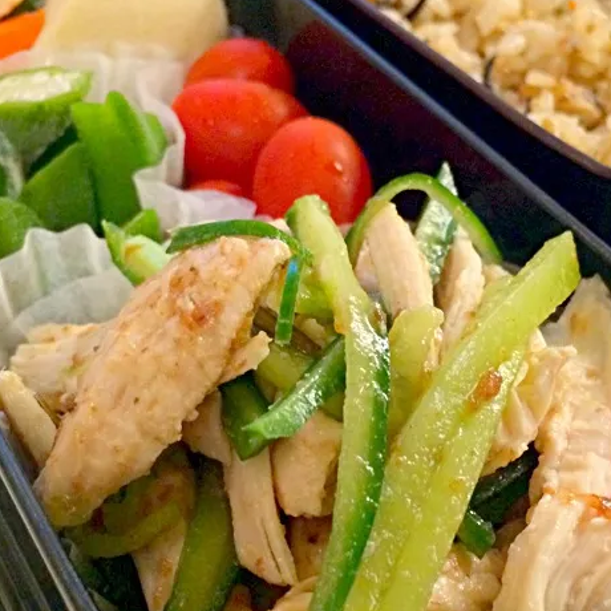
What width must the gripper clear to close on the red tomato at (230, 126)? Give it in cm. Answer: About 1.9 cm
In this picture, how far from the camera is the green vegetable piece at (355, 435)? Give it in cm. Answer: About 20.6 cm
